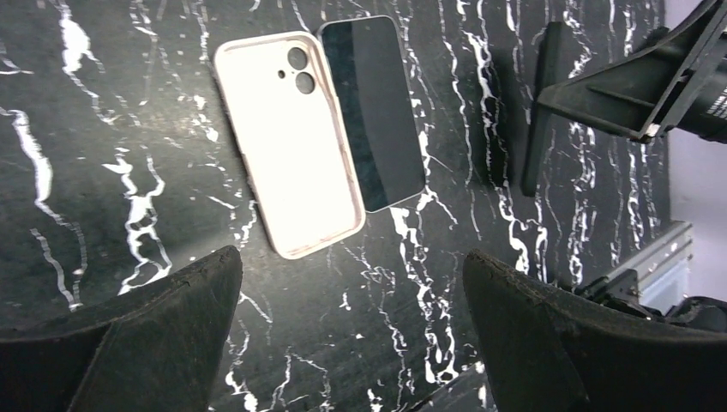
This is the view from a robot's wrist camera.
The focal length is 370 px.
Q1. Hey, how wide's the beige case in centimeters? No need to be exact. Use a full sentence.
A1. In reality, the beige case is 8 cm wide.

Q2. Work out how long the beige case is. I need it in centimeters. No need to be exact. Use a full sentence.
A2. Measured along its longest side, the beige case is about 15 cm.

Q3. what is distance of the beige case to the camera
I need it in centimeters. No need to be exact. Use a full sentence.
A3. The beige case is at a depth of 26 cm.

